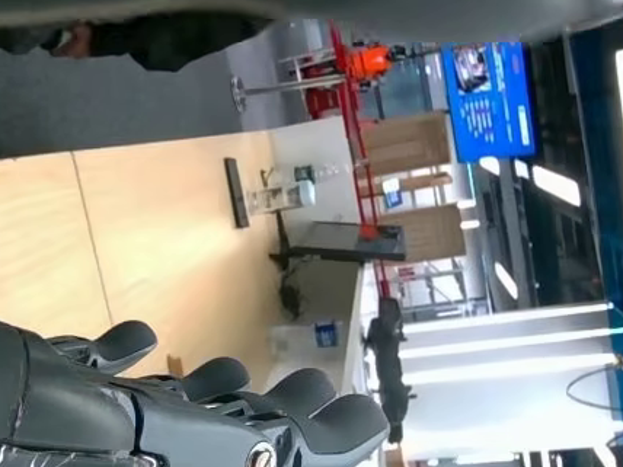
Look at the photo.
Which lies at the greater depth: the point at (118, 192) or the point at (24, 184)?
the point at (118, 192)

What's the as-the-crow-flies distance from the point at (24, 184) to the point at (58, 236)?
75mm

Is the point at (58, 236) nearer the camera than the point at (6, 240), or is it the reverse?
the point at (6, 240)

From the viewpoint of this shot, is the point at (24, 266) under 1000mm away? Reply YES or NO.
YES

